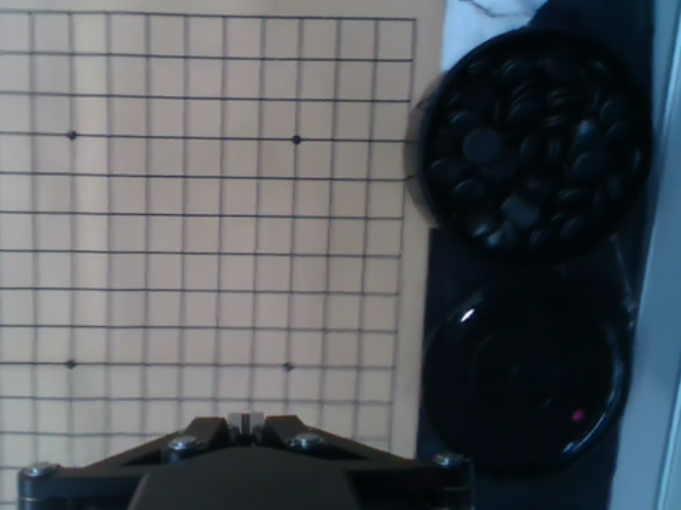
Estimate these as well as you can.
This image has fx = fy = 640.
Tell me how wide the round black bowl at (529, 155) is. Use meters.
0.127 m

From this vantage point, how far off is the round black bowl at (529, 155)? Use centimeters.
35.3 cm

